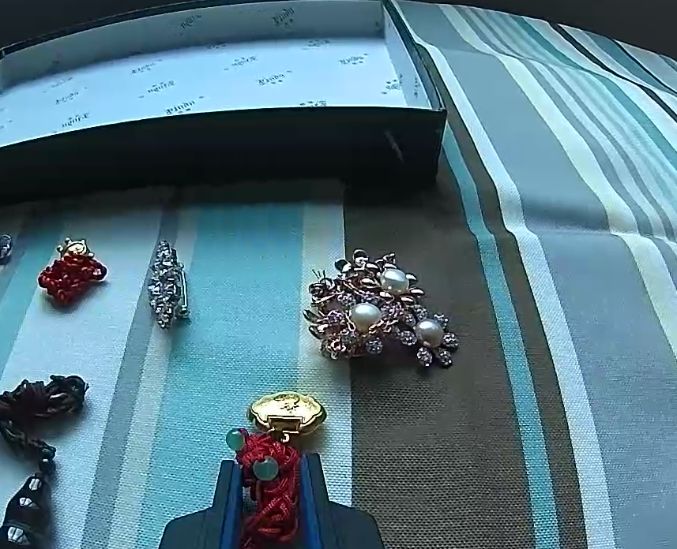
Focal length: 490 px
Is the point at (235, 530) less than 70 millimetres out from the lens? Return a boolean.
False
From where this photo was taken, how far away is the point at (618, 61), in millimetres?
Approx. 434 millimetres
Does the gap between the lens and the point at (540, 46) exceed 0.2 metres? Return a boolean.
True
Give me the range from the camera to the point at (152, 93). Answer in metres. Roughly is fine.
Approx. 0.28 metres
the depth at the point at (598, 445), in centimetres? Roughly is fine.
Approx. 13 centimetres
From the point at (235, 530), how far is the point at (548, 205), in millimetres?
Approx. 186 millimetres
